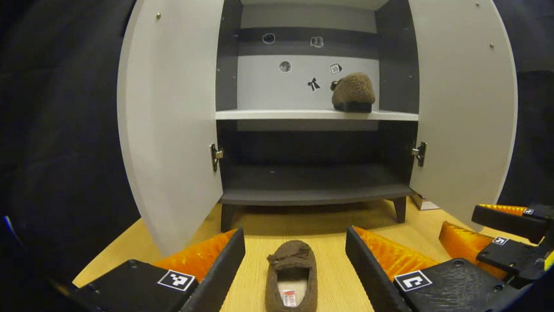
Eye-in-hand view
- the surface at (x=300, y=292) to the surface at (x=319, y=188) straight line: 27.6 cm
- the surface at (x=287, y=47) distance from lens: 63.7 cm
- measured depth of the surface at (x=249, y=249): 42.6 cm
